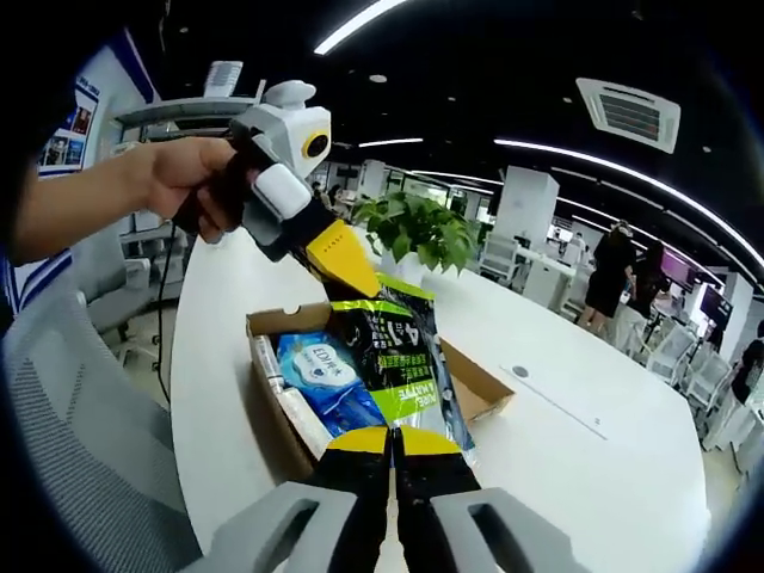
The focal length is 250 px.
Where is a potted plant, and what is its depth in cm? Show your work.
Position in the image: (423, 235)
Edges: (355, 209), (465, 264)
Span in the image = √((465 - 355)² + (264 - 209)²) = 123 px
Real span ≈ 36.1 cm
Depth = focal length × real span / span in the image = 250 × 36.1 / 123 = 73.4 cm
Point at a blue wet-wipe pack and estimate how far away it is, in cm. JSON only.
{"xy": [316, 364], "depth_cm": 34.9}
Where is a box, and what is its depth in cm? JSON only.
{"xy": [484, 396], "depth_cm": 36.6}
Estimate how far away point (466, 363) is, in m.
0.403
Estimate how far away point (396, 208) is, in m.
0.616
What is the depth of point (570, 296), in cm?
254.7
